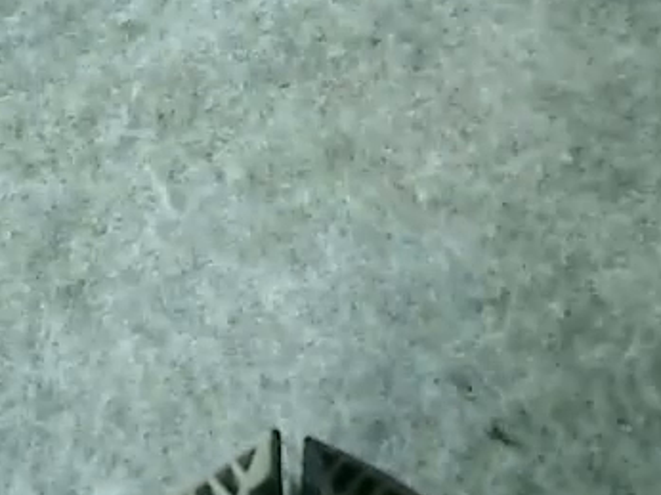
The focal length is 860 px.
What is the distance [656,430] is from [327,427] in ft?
0.191

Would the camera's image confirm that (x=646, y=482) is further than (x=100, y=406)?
No

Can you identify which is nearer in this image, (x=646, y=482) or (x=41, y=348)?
(x=646, y=482)

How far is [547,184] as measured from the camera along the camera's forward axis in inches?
6.32

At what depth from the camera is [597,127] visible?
162 mm

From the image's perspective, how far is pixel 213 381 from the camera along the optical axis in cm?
16.4

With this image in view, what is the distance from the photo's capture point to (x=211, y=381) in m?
0.164

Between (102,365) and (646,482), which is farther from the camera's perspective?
(102,365)

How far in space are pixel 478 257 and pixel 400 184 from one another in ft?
0.068

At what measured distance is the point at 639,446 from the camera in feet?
0.476

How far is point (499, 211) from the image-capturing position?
0.528ft

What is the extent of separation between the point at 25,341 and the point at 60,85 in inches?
2.12

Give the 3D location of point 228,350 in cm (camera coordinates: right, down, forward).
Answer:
(-2.0, 2.0, 16.5)

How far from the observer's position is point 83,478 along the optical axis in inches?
6.44

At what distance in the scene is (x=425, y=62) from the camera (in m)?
0.172

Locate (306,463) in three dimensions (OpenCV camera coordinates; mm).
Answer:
(-3, 30, 117)

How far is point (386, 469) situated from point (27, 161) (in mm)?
97

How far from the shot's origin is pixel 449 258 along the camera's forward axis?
0.161 meters

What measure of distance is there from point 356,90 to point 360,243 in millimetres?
31

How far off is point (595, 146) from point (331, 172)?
0.050 meters

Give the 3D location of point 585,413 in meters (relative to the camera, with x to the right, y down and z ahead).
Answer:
(0.045, 0.029, 0.148)
